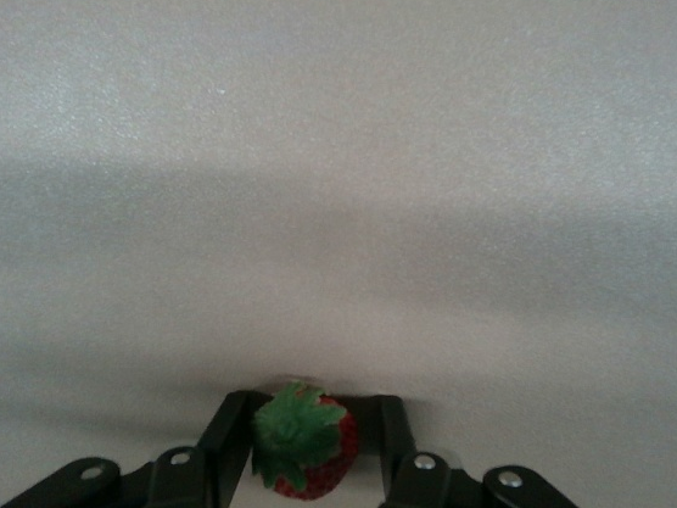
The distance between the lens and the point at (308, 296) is 146 mm.
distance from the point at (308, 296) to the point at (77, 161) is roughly 82 mm
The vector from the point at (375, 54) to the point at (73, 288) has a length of 117 mm.
